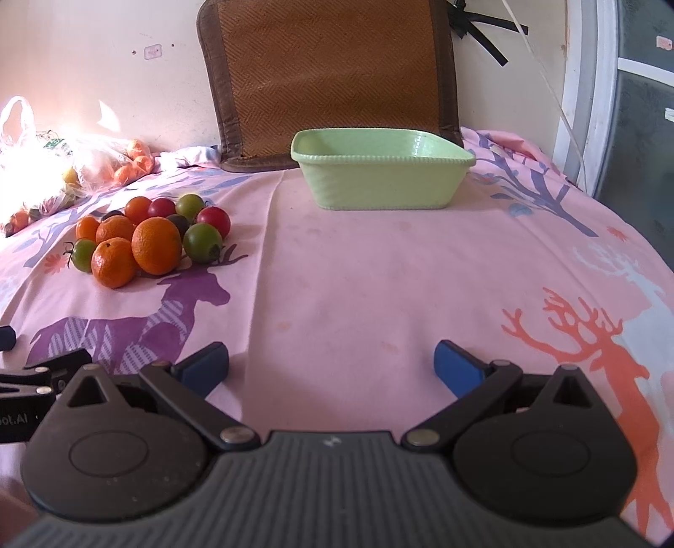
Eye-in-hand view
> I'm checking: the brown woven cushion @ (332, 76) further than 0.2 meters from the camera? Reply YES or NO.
YES
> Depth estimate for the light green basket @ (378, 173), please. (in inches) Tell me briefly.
Relative to the camera, the light green basket @ (378, 173) sits at a depth of 9.6 inches.
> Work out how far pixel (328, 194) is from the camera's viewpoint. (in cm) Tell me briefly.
In this image, the depth of pixel (328, 194) is roughly 26.2 centimeters.
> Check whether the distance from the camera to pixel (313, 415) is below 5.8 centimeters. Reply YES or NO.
NO
